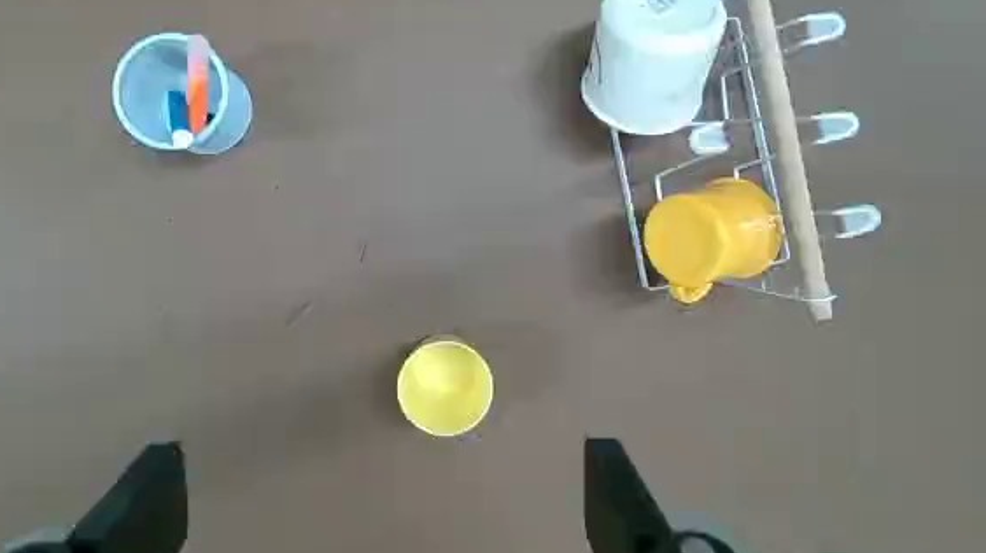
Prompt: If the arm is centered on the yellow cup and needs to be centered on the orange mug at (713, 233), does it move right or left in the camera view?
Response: right

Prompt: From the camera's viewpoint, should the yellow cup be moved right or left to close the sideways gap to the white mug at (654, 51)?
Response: right

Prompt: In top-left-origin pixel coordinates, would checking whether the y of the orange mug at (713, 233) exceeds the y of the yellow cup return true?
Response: no

